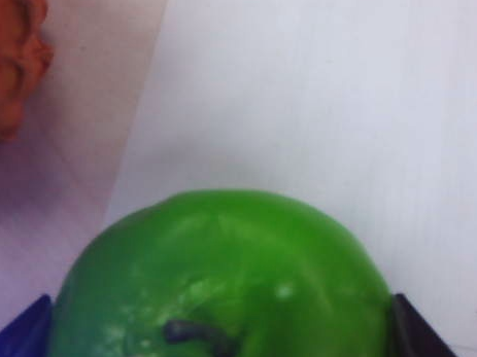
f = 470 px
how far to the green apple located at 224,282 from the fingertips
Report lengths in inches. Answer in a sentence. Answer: That's about 0.6 inches.
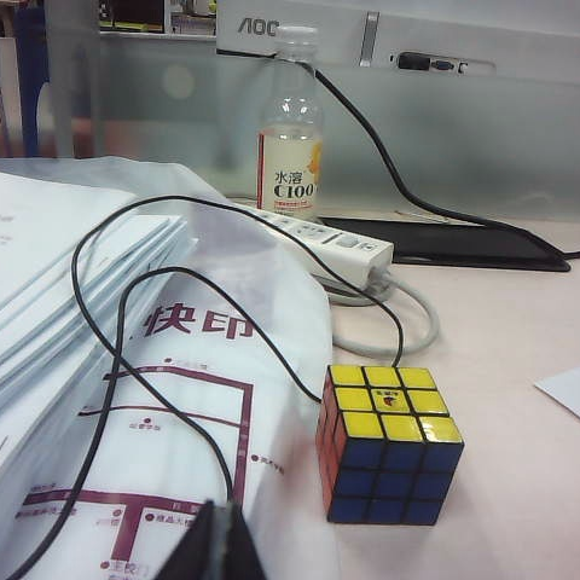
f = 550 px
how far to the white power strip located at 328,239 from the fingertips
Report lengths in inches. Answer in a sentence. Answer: That's about 15.9 inches.
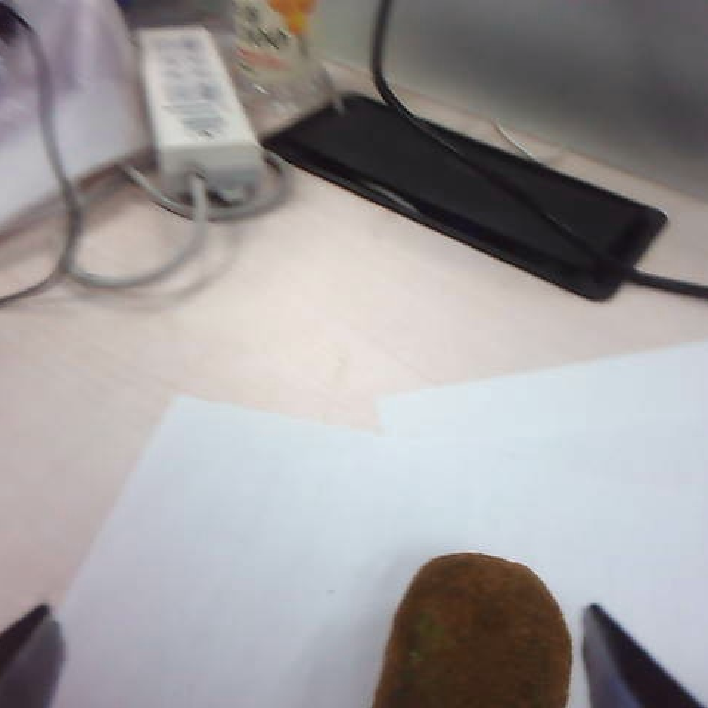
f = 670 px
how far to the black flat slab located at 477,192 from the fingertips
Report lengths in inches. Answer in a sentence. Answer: That's about 15.2 inches.
